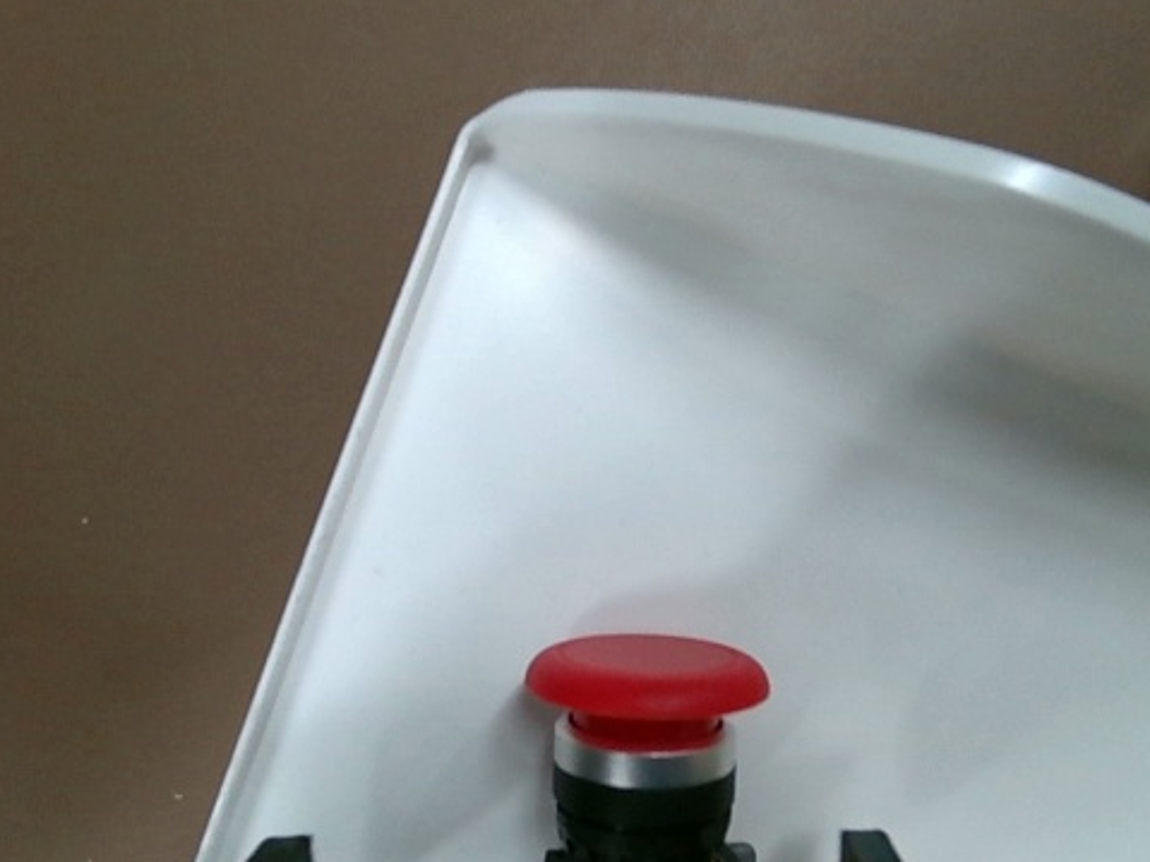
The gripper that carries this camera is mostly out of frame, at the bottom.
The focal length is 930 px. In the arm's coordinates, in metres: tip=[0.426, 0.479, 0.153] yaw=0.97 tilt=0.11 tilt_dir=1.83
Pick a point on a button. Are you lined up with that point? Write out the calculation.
Button: at (644, 779)
Where the gripper would land: (575, 851)
Error right in the image ≈ 0.010 m
Error up in the image ≈ 0.019 m
Image right, in the arm's axes = (cos(yaw), sin(yaw)) = (cos(0.97), sin(0.97)) = (0.565, 0.825)
Image up, in the arm's axes = (-sin(yaw), cos(yaw)) = (-0.825, 0.565)
Move = error right · image right + error up · image up = 0.010 · (0.565, 0.825) + 0.019 · (-0.825, 0.565) = (-0.010, 0.019) m
Goal = tip + move = (0.426, 0.479) + (-0.010, 0.019) = (0.416, 0.498) m
Length of the move = √((-0.010)² + 0.019²) = 0.021 m
Lined up (within 0.02 m)? 0.021 ≥ 0.02, so no
